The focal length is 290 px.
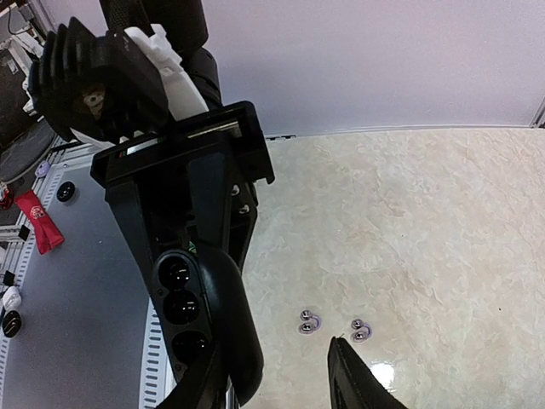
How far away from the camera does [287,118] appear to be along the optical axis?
546 millimetres

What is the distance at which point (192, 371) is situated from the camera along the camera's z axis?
70 millimetres

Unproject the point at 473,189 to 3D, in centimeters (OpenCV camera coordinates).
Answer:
(33.6, -2.3, 40.8)

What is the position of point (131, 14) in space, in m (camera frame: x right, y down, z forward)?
(-0.080, -0.107, 0.127)

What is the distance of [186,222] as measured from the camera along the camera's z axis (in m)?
0.177

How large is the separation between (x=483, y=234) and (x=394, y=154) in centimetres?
20.3

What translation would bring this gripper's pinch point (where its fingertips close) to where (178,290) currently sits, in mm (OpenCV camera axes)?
(-40, -17, 18)

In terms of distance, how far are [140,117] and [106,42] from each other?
0.118ft

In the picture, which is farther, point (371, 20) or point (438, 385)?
point (371, 20)

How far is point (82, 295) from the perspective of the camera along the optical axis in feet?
1.305

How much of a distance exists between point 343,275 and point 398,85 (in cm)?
35.9

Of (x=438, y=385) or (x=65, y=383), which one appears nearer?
(x=438, y=385)

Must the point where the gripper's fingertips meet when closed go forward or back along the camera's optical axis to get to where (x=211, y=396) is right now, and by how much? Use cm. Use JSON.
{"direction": "back", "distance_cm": 2.2}

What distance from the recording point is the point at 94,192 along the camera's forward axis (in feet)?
1.718

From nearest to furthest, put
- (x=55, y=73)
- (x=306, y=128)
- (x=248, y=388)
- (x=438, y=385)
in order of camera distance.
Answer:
(x=55, y=73) < (x=248, y=388) < (x=438, y=385) < (x=306, y=128)

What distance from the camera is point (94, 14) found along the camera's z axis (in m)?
0.350

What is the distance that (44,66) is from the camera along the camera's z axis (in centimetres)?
6.0

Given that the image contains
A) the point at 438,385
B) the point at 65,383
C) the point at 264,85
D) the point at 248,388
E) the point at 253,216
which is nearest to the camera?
the point at 248,388

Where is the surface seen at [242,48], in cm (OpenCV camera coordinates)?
(-5.2, -25.4, 43.1)

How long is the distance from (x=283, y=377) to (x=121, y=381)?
0.749ft

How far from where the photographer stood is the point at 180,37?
6.05 inches

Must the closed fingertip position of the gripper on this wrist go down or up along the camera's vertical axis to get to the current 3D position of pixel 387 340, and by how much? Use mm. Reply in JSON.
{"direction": "down", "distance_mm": 116}

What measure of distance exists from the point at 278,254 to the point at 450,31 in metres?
0.469

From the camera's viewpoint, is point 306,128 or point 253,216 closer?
point 253,216

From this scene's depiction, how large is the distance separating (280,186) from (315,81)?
198 mm

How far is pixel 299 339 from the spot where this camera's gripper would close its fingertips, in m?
0.266

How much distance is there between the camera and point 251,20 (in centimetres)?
39.1
